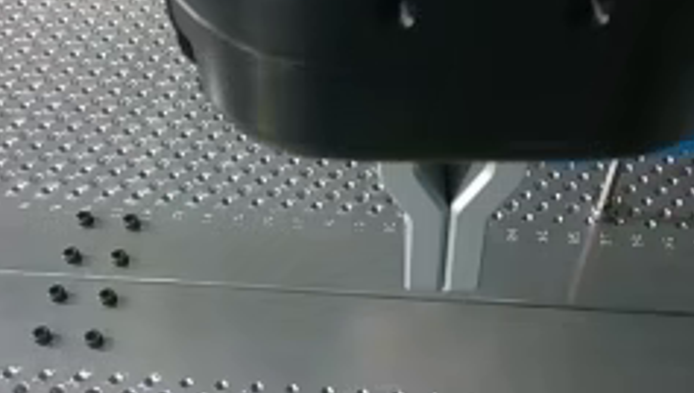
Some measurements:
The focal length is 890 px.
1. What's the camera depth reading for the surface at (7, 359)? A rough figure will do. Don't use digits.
Fifty-one centimetres
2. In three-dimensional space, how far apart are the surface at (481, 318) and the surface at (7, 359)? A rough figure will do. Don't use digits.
Twenty-eight centimetres
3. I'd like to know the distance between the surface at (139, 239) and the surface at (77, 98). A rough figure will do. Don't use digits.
Fifteen centimetres
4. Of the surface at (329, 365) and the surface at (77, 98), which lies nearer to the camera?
The surface at (329, 365)
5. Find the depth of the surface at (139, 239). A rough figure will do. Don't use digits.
Fifty-seven centimetres
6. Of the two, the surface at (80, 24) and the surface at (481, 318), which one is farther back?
The surface at (80, 24)
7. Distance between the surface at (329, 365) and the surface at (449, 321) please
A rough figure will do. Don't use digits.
Eight centimetres
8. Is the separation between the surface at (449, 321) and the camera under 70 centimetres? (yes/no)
Yes
